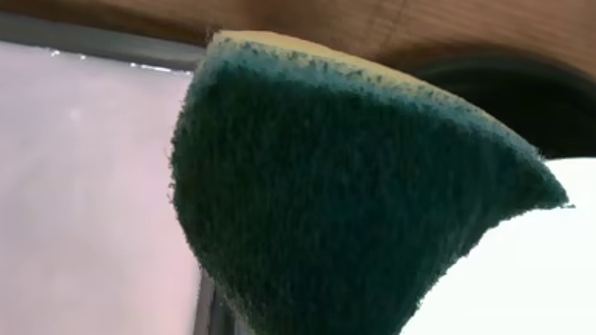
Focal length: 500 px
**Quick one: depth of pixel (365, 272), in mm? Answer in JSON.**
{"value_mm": 67}

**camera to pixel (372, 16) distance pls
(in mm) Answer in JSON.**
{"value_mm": 330}

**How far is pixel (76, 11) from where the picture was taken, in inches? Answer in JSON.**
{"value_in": 11.8}

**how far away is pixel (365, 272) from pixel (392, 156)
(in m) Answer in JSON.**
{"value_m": 0.016}

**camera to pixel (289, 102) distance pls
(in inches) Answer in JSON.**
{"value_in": 2.5}

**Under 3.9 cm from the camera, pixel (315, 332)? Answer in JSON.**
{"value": false}

